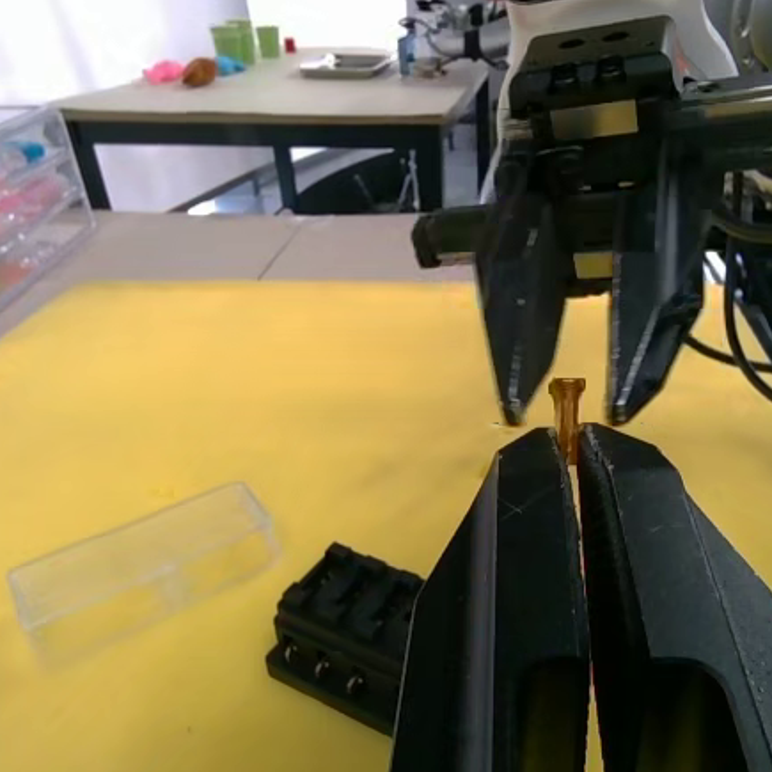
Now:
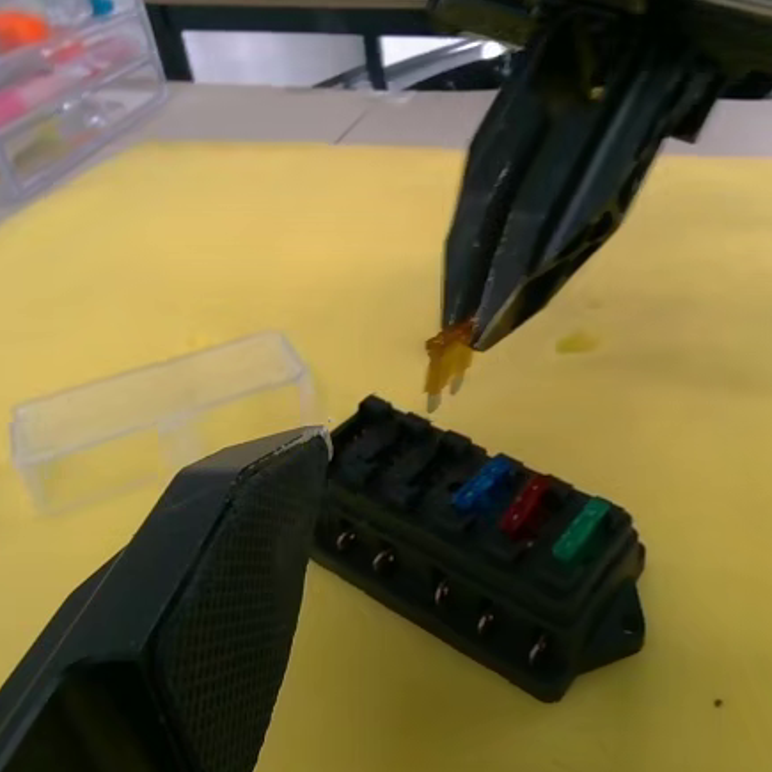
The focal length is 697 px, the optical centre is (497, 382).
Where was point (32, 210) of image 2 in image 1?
out of view
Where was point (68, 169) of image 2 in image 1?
[3, 310]
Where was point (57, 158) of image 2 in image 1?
out of view
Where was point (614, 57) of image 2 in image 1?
moved
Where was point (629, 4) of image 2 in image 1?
moved
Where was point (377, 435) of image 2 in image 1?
[342, 578]
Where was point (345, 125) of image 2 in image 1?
[271, 255]
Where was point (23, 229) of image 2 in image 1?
out of view
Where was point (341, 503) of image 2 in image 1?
[317, 639]
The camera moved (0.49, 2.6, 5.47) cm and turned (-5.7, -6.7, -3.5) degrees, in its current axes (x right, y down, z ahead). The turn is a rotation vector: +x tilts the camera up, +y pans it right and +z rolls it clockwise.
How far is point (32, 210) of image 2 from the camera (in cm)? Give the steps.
Same point in image 1: out of view, so can't triangulate
Estimated depth: about 41.7 cm
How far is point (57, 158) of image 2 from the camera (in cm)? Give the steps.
Same point in image 1: out of view, so can't triangulate
Estimated depth: about 50.9 cm
